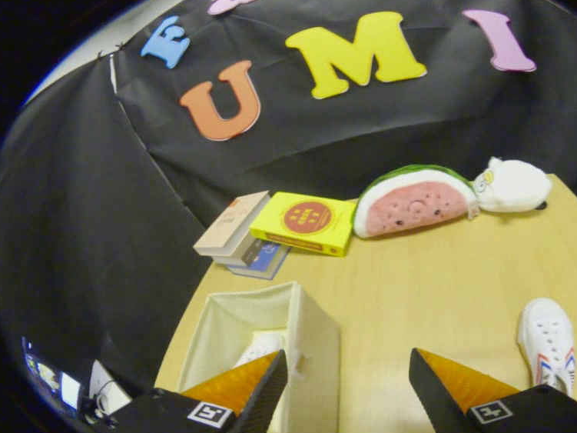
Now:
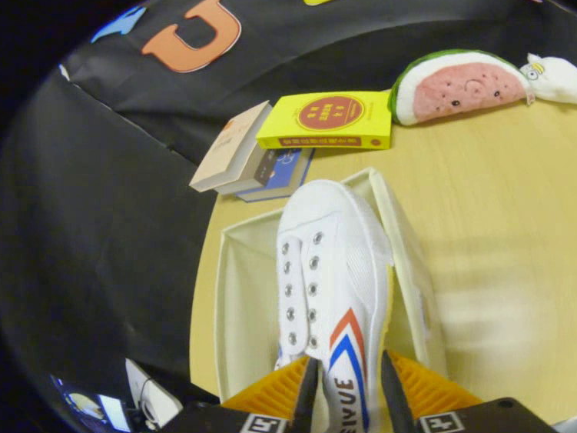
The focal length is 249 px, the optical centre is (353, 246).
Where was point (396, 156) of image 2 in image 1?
[346, 264]
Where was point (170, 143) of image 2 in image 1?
[185, 199]
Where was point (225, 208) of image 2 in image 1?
[216, 273]
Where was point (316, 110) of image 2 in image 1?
[298, 213]
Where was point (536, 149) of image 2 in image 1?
[462, 263]
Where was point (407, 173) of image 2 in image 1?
[348, 278]
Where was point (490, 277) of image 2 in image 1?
[381, 364]
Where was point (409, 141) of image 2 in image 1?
[359, 251]
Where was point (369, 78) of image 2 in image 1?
[351, 180]
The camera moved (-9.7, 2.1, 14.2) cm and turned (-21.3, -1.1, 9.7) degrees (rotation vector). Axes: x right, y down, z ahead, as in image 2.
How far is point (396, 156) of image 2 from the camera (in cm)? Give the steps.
Same point in image 1: (346, 264)
Lens distortion: too large to triangulate
Depth ≈ 42.3 cm
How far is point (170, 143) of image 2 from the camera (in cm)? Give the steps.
Same point in image 1: (185, 199)
Lens distortion: too large to triangulate
Depth ≈ 72.9 cm
